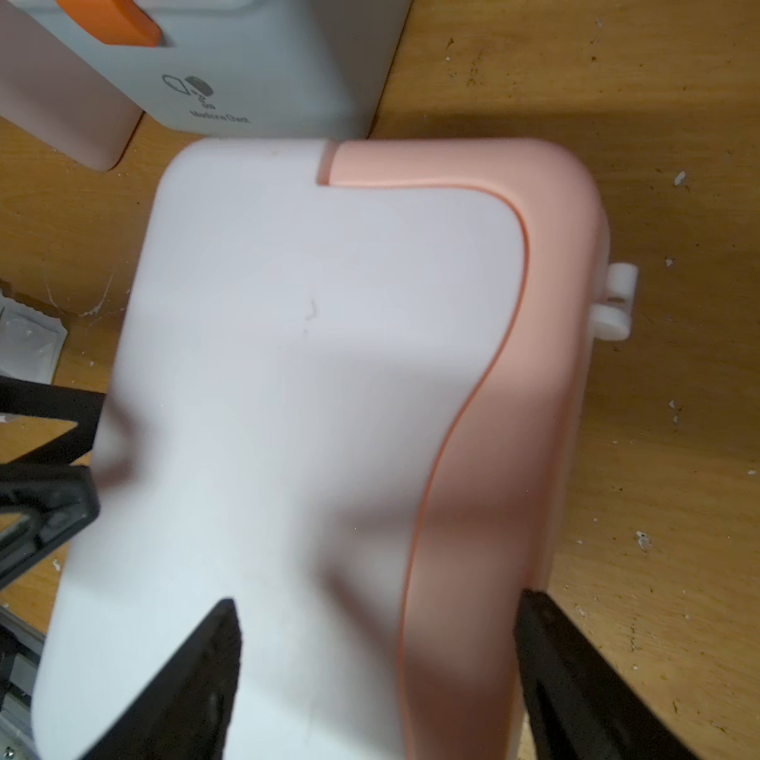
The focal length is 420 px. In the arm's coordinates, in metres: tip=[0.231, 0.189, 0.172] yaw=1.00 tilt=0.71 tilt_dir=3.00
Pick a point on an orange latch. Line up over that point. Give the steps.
Orange latch: at (137, 27)
Where the gripper would land: (389, 602)
Offset right in the picture ≈ -0.148 m
Offset up in the picture ≈ 0.241 m
Picture right, in the arm's axes = (cos(yaw), sin(yaw)) = (cos(1.00), sin(1.00)) = (0.540, 0.841)
Picture up, in the arm's axes = (-sin(yaw), cos(yaw)) = (-0.841, 0.540)
Move = offset right × picture right + offset up × picture up = -0.148 × (0.540, 0.841) + 0.241 × (-0.841, 0.540) = (-0.283, 0.006) m
Goal = tip + move = (0.231, 0.189) + (-0.283, 0.006) = (-0.052, 0.195) m
Distance to move = √((-0.283)² + 0.006²) = 0.283 m
Lined up before the move (within 0.02 m)? 0.283 ≥ 0.02, so no
